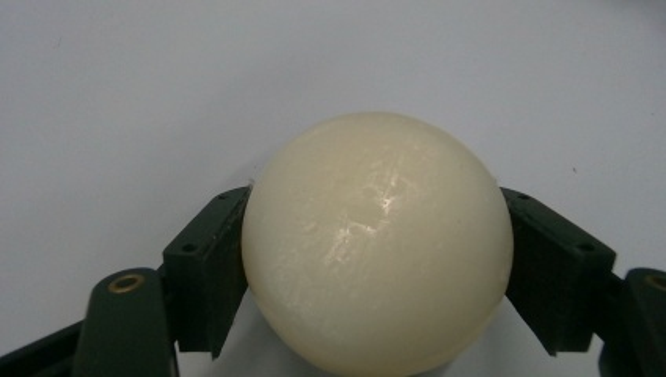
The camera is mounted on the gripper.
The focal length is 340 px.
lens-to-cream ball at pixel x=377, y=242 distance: 6.7 cm
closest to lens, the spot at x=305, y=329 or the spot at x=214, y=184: The spot at x=305, y=329
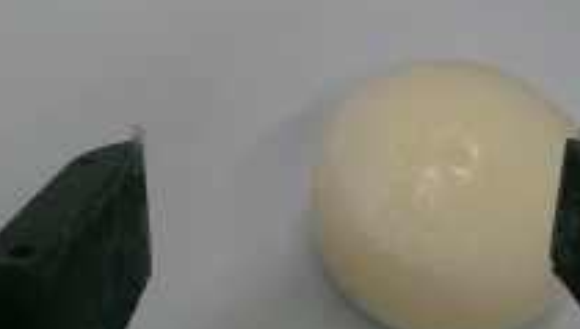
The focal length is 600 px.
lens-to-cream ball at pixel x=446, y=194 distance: 12.9 cm
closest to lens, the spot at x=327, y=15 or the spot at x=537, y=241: The spot at x=537, y=241
